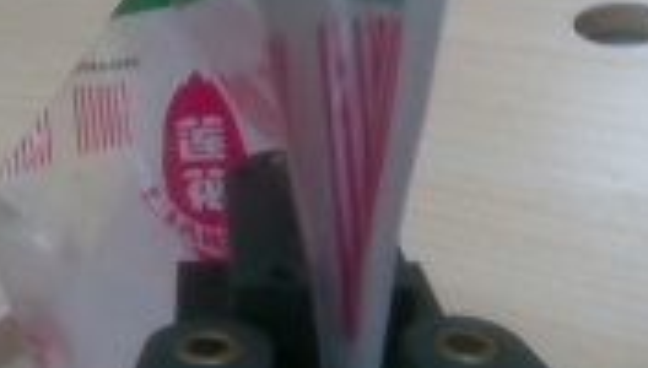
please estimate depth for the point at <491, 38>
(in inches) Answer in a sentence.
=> In camera coordinates, the point at <491, 38> has a depth of 18.2 inches.
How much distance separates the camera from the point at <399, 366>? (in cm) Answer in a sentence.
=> The point at <399, 366> is at a depth of 7.3 centimeters.
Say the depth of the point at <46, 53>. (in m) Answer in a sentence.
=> The distance from the camera to the point at <46, 53> is 0.528 meters.
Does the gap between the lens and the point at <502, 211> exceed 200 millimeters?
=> yes
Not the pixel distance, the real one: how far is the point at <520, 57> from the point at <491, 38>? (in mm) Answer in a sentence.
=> The actual distance between the point at <520, 57> and the point at <491, 38> is close to 26 millimeters.
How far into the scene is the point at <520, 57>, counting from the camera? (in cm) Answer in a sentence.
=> The range from the camera to the point at <520, 57> is 44.4 centimeters.
